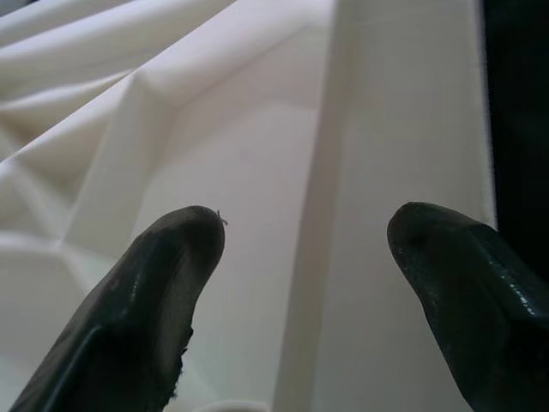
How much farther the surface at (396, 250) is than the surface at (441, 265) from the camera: 0.023 metres.
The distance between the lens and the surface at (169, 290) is 0.065 metres.
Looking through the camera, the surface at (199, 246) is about 0.083 metres away.
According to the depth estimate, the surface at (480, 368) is 0.064 metres from the camera.
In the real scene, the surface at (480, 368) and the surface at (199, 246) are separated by 0.063 metres, point to point.
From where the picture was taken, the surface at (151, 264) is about 0.064 metres away.
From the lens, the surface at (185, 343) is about 0.078 metres away.
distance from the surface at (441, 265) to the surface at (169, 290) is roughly 0.058 metres
